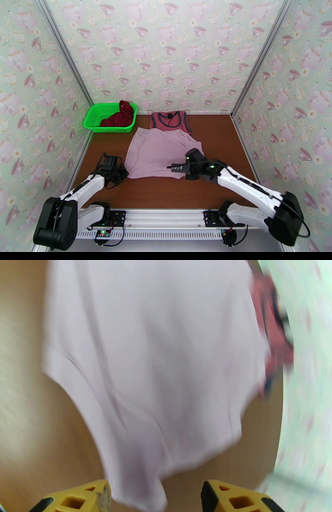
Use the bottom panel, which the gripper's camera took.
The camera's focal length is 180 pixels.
In the left-right direction, the hem at (141, 492) is displaced from the claw by three centimetres left.
To point straight at the hem at (141, 492), the robot's hand shifts in its camera picture down.
Measured along the approach axis, the fingertips are short of the hem at (141, 492) by eight centimetres.
